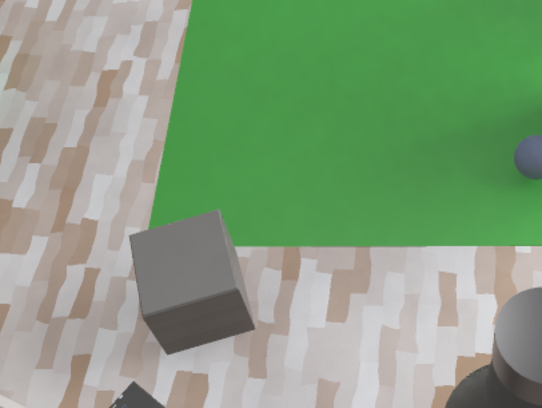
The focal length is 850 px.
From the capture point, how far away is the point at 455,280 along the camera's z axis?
0.508 m

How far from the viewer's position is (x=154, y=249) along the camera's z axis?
0.489 meters

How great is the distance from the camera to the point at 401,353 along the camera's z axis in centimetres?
48.9

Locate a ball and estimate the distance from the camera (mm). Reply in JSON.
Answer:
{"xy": [537, 157], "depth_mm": 515}

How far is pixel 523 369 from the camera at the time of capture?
0.779 feet

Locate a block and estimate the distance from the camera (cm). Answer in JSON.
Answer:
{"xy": [190, 282], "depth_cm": 47.3}

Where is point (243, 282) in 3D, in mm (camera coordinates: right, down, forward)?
(-17, 48, 523)

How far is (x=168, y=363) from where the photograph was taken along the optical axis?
510 millimetres

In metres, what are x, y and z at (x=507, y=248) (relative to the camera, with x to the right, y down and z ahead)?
(0.144, 0.027, 0.514)

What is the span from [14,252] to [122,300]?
8.9 cm

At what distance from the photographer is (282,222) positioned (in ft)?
1.801

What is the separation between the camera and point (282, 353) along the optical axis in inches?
19.74

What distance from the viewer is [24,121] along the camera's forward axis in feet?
2.076
